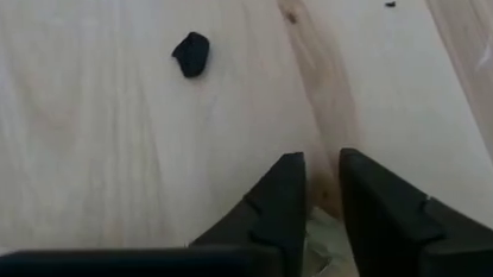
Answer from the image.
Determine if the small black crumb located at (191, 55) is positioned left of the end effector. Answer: yes
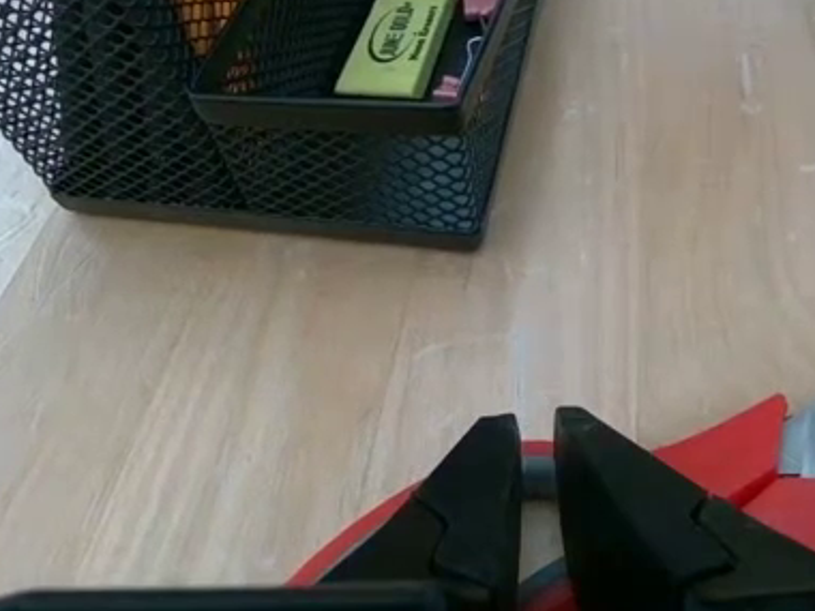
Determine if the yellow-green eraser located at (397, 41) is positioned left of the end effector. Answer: yes
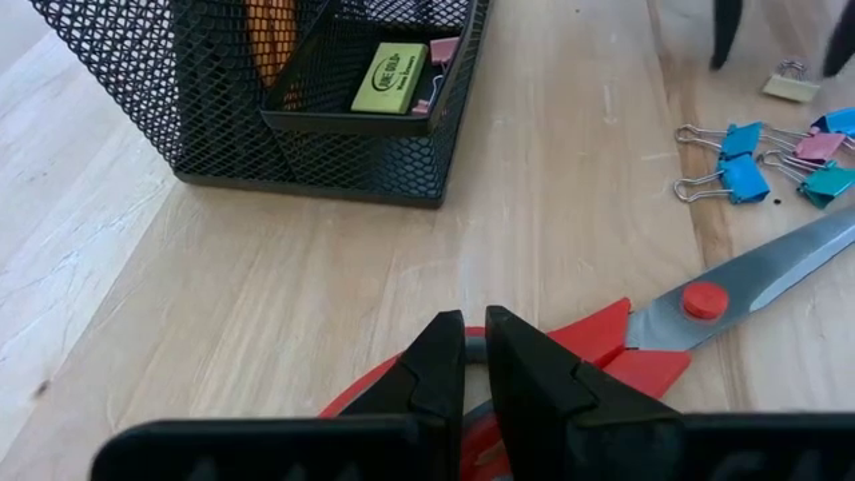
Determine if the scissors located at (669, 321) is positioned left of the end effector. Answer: no
